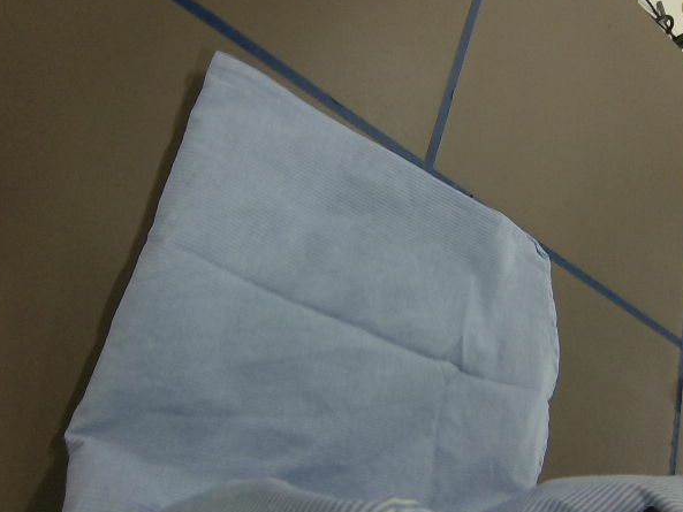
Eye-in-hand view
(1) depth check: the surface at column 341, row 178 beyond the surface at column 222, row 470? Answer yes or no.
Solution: yes
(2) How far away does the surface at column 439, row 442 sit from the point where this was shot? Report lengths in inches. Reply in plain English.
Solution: It's about 15.8 inches away.
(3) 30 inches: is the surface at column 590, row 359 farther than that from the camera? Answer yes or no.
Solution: no
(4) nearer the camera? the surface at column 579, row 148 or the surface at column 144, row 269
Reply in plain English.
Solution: That would be the surface at column 144, row 269.
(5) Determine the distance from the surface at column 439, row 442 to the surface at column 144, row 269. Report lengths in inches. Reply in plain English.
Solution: approx 9.7 inches
